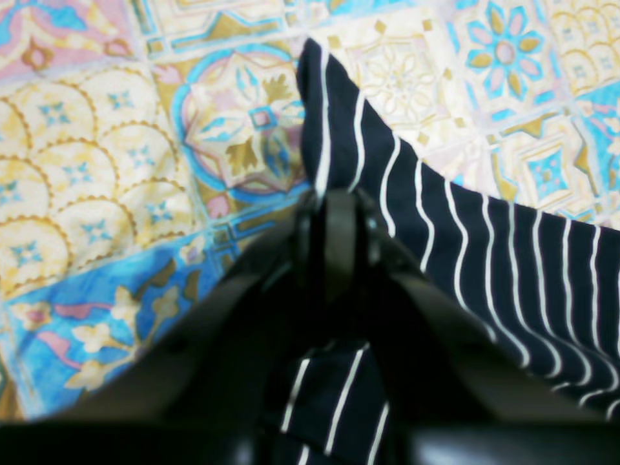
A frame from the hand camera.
Tell me the distance from the viewpoint to the T-shirt @ (x=559, y=278). In inches, please. No need to be exact. Number only. -> 8
How far from the camera would you say pixel (x=395, y=185) is? In inches, please. No need to be exact. Number only. -> 7
How far is pixel (x=148, y=261) from me, looking through this camera? In inches, please. No need to be exact. Number only. -> 7
Which is nearer to the camera, would you say: pixel (x=464, y=72) or pixel (x=204, y=74)? -> pixel (x=204, y=74)
